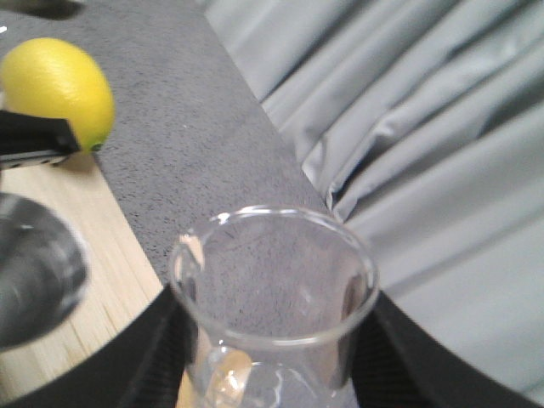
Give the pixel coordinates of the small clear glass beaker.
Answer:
[273,315]

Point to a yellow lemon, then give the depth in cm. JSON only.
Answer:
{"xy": [55, 89], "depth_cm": 27.1}

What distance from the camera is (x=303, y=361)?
8.8 centimetres

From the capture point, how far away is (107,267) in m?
0.288

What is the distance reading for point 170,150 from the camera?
43.8 centimetres

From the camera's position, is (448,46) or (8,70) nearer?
(8,70)

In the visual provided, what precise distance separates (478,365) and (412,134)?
0.305 meters

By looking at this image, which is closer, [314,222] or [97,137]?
[314,222]

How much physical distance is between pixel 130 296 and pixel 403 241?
1.319ft

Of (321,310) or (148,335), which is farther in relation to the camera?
(321,310)

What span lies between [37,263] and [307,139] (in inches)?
20.64

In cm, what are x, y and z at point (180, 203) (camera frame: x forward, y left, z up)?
(40.4, 9.1, -0.8)

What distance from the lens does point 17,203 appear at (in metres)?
0.123

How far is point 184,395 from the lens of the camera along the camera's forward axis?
0.359ft

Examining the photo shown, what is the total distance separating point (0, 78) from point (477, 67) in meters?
0.460

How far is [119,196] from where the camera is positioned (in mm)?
355

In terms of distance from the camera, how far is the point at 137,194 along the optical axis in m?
0.371

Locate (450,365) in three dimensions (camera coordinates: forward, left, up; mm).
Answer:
(75, -31, -30)

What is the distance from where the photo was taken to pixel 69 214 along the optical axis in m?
0.291
